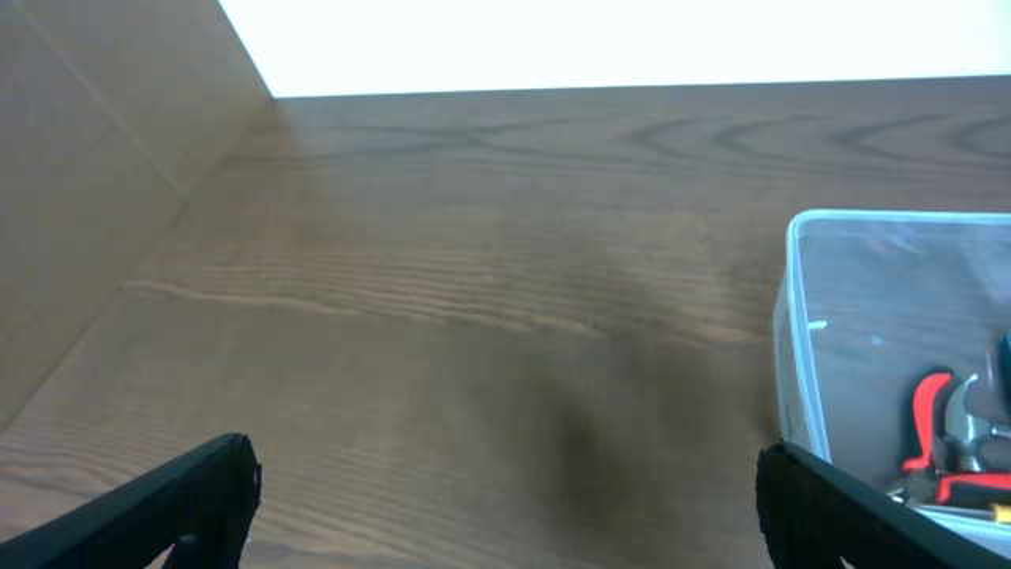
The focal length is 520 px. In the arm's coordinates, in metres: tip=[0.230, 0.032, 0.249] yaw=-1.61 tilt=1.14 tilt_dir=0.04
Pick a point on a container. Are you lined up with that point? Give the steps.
Container: pixel (893, 305)
Spot straight below the gripper: below the picture
Gap right in the picture ≈ 0.250 m
Gap up in the picture ≈ 0.195 m
Picture right, in the arm's axes = (cos(yaw), sin(yaw)) = (cos(-1.61), sin(-1.61)) = (-0.039, -0.999)
Picture up, in the arm's axes = (-sin(yaw), cos(yaw)) = (0.999, -0.039)
Move = gap right × picture right + gap up × picture up = 0.250 × (-0.039, -0.999) + 0.195 × (0.999, -0.039) = (0.185, -0.257) m
Target = tip + move = (0.230, 0.032) + (0.185, -0.257) = (0.415, -0.225) m
Length of the move = √(0.185² + (-0.257)²) = 0.317 m
Lined up (within 0.02 m)? 0.317 ≥ 0.02, so no
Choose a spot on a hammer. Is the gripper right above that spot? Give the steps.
Hammer: pixel (967, 427)
Spot straight below the gripper: below the picture
Gap right in the picture ≈ 0.243 m
Gap up in the picture ≈ 0.094 m
Picture right, in the arm's axes = (cos(yaw), sin(yaw)) = (cos(-1.61), sin(-1.61)) = (-0.039, -0.999)
Picture up, in the arm's axes = (-sin(yaw), cos(yaw)) = (0.999, -0.039)
Move = gap right × picture right + gap up × picture up = 0.243 × (-0.039, -0.999) + 0.094 × (0.999, -0.039) = (0.084, -0.246) m
Target = tip + move = (0.230, 0.032) + (0.084, -0.246) = (0.314, -0.214) m
Length of the move = √(0.084² + (-0.246)²) = 0.260 m
Lined up (within 0.02 m)? 0.260 ≥ 0.02, so no
